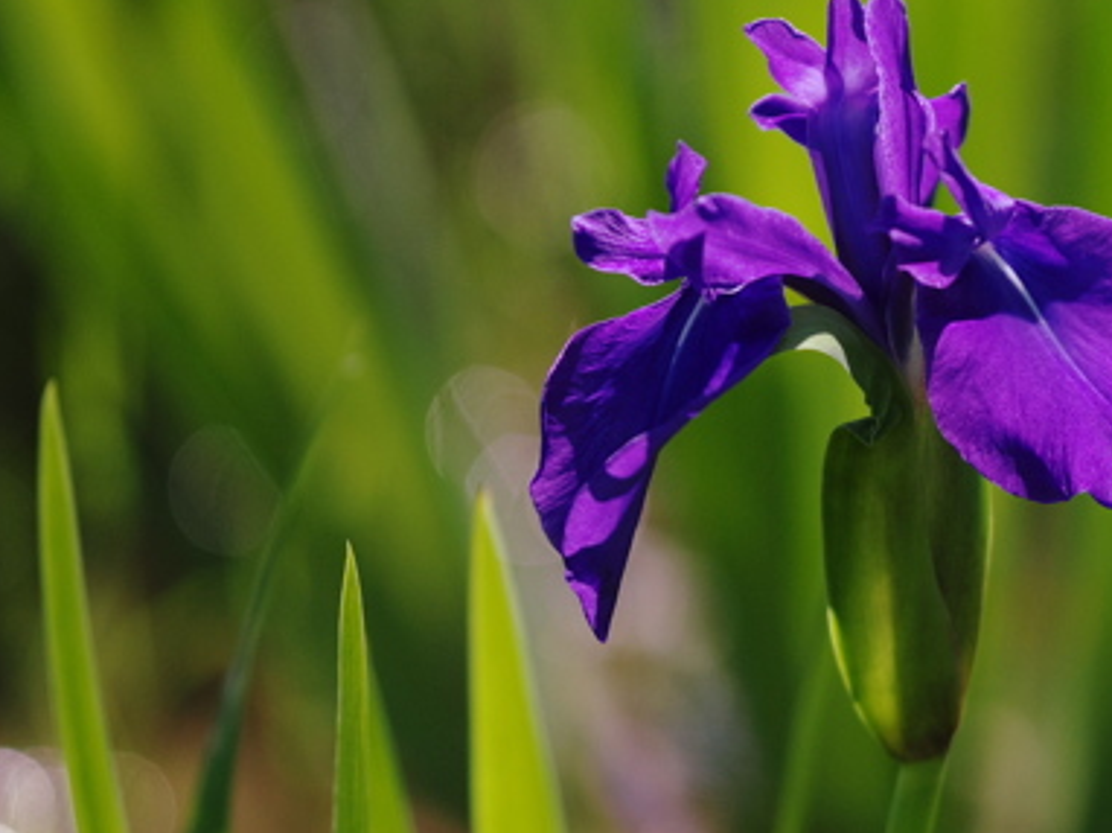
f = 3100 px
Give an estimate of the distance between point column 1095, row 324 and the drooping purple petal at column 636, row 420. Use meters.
Around 0.062 m.
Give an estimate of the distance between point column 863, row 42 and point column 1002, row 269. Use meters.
Around 0.048 m.
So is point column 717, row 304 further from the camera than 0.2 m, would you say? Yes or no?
Yes
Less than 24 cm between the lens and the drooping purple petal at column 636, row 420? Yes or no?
No
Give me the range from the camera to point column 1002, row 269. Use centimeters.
Its depth is about 41.5 cm.
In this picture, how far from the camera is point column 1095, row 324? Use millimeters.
411 mm.
